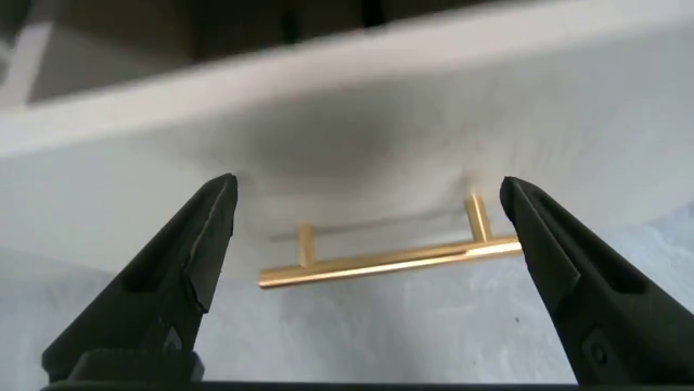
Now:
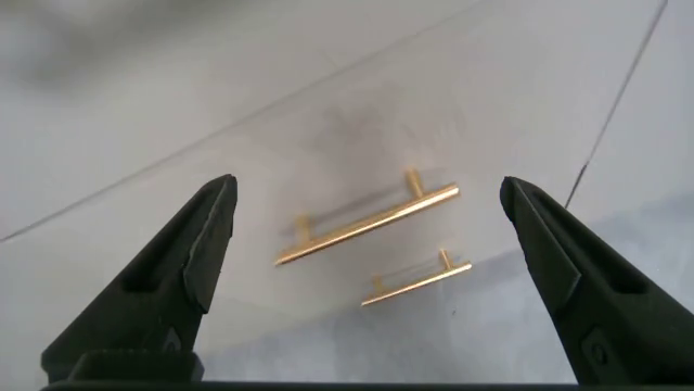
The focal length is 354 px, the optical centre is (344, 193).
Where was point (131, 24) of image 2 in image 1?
out of view
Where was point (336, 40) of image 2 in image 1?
out of view
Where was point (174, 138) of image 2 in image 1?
out of view
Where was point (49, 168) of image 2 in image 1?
out of view
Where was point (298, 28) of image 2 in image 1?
out of view
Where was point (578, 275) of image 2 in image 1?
on the gripper
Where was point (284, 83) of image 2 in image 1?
out of view
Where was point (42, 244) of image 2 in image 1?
out of view
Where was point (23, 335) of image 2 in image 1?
out of view
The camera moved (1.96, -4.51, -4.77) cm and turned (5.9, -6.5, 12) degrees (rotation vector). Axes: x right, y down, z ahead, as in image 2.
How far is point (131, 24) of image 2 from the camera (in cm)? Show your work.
Match in image 1: out of view, so can't triangulate
Depth by eye ≈ 15.7 cm
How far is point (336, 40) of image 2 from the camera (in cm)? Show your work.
Match in image 1: out of view, so can't triangulate
Depth by eye ≈ 19.4 cm
